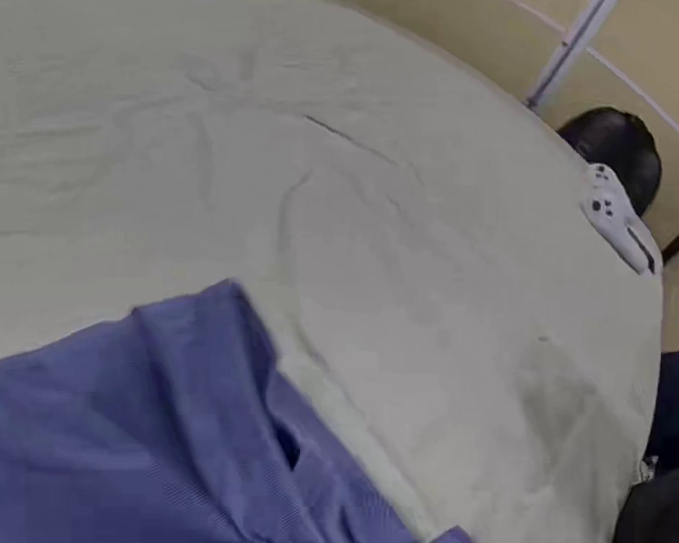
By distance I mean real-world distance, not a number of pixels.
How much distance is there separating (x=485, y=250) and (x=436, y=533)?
220mm

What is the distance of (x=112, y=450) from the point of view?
0.11 m

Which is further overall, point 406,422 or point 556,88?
point 556,88

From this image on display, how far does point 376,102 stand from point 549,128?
68.2cm

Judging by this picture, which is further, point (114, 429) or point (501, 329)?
point (501, 329)

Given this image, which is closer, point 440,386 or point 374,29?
point 440,386

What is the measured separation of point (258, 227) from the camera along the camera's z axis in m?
0.22

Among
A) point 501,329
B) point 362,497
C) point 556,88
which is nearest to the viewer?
point 362,497

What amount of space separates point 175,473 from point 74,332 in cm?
7.3

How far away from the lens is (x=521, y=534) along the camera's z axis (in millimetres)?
161

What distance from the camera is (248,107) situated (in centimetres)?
31.4

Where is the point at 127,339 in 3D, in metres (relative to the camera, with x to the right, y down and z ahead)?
(-0.076, 0.022, 0.131)

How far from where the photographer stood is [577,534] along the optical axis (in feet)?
0.58

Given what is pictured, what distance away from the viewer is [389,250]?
25.3 centimetres

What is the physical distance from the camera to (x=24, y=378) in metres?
0.11

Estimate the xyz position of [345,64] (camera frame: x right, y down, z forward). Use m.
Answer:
(0.018, -0.270, 0.501)

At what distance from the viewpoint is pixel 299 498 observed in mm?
114

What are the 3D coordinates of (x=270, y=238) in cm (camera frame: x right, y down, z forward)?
(-3.6, -1.8, 21.7)

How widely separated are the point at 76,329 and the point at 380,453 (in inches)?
5.37

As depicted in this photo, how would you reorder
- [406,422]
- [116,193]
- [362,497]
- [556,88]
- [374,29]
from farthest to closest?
[556,88] > [374,29] > [116,193] > [406,422] > [362,497]

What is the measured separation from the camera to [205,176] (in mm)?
233

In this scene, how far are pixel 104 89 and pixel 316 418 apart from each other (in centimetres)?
29.3

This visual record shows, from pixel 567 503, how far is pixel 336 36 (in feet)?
2.22
